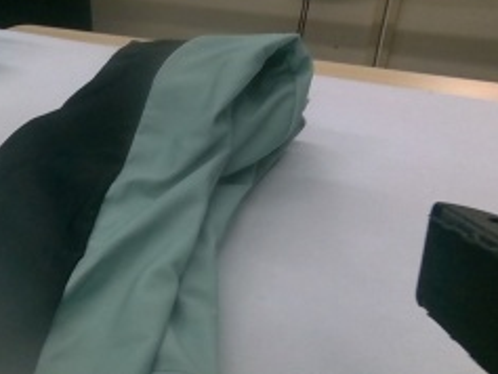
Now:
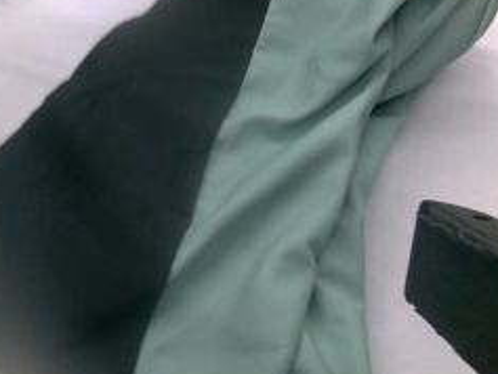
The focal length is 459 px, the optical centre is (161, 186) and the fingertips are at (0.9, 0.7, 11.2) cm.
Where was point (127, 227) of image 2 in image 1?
[30, 263]
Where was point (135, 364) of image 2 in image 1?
[34, 370]
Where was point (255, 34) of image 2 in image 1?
[136, 123]
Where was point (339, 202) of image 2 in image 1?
[194, 236]
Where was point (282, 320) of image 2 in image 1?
[151, 318]
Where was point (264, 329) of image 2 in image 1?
[137, 326]
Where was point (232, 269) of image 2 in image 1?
[114, 289]
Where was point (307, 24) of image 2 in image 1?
[172, 116]
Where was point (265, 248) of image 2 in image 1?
[140, 271]
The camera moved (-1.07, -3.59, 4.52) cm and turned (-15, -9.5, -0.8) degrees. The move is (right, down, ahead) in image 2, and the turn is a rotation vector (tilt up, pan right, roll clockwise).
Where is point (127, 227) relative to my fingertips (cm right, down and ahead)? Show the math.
Same point in image 1: (30, 263)
Lens distortion: small
With the camera's turn undone = (30, 263) rotated by (15, 9.5, 0.8) degrees = (110, 140)
Disparity in y = 140 - 227 = -87 px
Pixels from centre = 140 - 186 = -46 px
Depth = (focal length × move down - pixels from centre × move ahead) / disparity = (459 × (-3.59) - (-46) × 4.52) / (-87) = (-1647.81 - (-207.92)) / (-87) = -1439.89 / (-87) = 16.6 cm
Right of the camera = (x - centre x) × depth / focal length = (127 - 161) × 16.6 / 459 = -1.2 cm
Down from the camera = (y - centre y) × depth / focal length = (227 - 186) × 16.6 / 459 = 1.5 cm
Offset = (right, down, depth) - fingertips = (-1.2, 1.5, 16.6) - (0.9, 0.7, 11.2) = (-2.1, 0.8, 5.4) cm
Between the fingers? no
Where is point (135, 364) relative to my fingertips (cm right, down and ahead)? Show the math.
Same point in image 1: (34, 370)
Lens distortion: small
With the camera's turn undone = (34, 370) rotated by (15, 9.5, 0.8) degrees = (117, 236)
Disparity in y = 236 - 364 = -128 px
Pixels from centre = 236 - 186 = 50 px
Depth = (focal length × move down - pixels from centre × move ahead) / disparity = (459 × (-3.59) - 50 × 4.52) / (-128) = (-1647.81 - 226) / (-128) = -1873.81 / (-128) = 14.6 cm
Right of the camera = (x - centre x) × depth / focal length = (135 - 161) × 14.6 / 459 = -0.8 cm
Down from the camera = (y - centre y) × depth / focal length = (364 - 186) × 14.6 / 459 = 5.7 cm
Offset = (right, down, depth) - fingertips = (-0.8, 5.7, 14.6) - (0.9, 0.7, 11.2) = (-1.7, 5.0, 3.4) cm
Between the fingers? no
